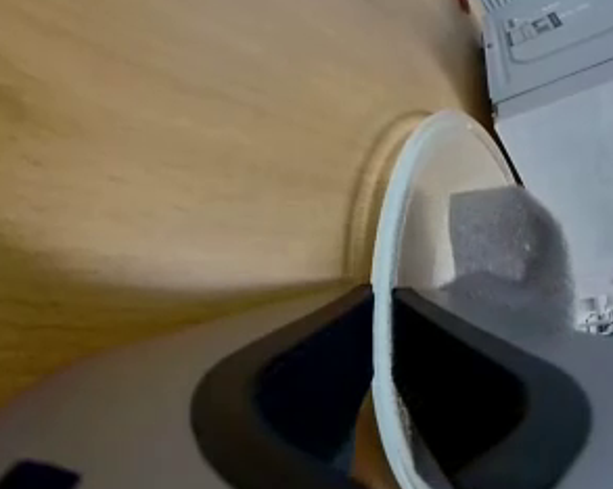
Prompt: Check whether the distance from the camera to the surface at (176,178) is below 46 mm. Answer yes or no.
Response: No.

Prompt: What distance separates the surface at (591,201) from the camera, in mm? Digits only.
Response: 268

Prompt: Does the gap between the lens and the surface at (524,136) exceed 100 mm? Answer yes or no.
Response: Yes.

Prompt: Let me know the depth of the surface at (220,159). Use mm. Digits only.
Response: 93

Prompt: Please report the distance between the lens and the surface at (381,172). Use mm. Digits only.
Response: 146

